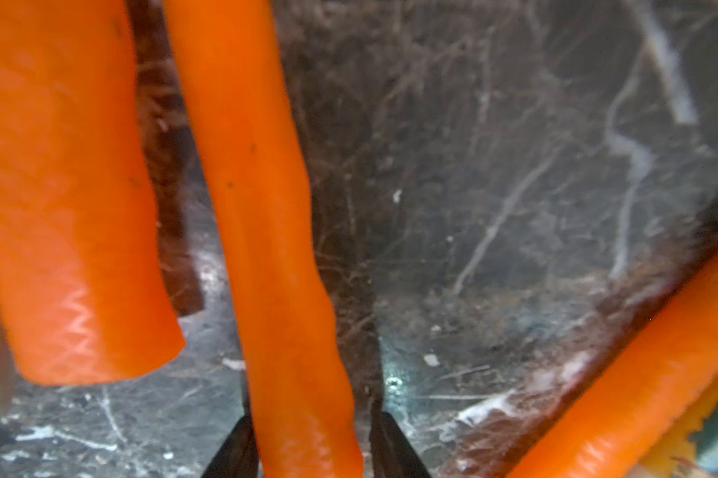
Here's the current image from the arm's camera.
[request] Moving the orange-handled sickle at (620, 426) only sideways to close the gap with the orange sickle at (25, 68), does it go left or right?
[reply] left
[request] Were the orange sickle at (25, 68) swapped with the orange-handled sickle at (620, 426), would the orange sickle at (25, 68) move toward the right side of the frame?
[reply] yes
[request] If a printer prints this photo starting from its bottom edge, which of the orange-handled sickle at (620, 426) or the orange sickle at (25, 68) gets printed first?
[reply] the orange-handled sickle
